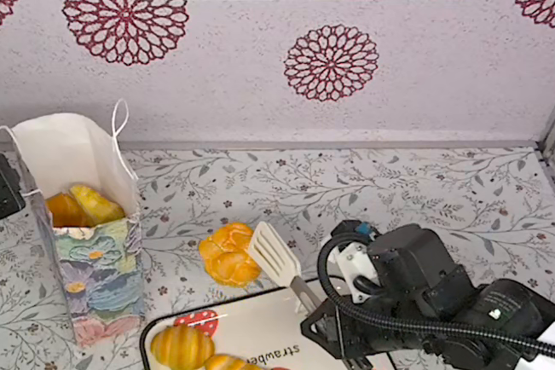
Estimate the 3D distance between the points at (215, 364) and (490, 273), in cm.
48.9
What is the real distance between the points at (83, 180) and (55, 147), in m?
0.08
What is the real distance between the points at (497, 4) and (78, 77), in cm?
73.5
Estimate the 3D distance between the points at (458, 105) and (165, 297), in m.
0.68
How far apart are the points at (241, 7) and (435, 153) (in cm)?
48.5
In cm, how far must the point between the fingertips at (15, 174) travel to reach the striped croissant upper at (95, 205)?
17.7
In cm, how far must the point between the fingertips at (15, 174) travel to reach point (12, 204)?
10.9
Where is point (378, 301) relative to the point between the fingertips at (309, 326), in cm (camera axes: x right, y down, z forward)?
5.6, -4.6, -10.6
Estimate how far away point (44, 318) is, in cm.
100.1
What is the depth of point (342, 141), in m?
1.28
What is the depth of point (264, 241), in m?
0.82
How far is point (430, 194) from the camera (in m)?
1.17
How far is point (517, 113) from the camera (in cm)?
124.4
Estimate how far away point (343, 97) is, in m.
1.21
